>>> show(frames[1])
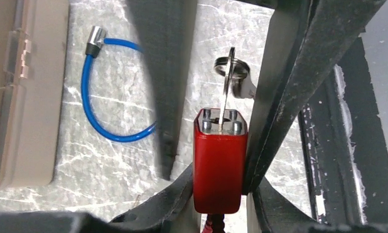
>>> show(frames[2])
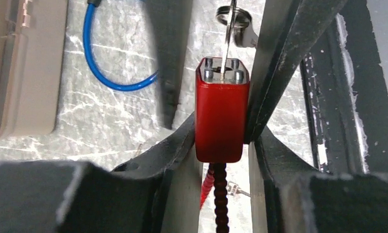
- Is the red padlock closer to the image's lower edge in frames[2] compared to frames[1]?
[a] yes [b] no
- b
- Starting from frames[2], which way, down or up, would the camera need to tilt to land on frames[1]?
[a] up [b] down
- a
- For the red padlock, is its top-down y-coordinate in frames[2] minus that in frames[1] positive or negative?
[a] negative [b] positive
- a
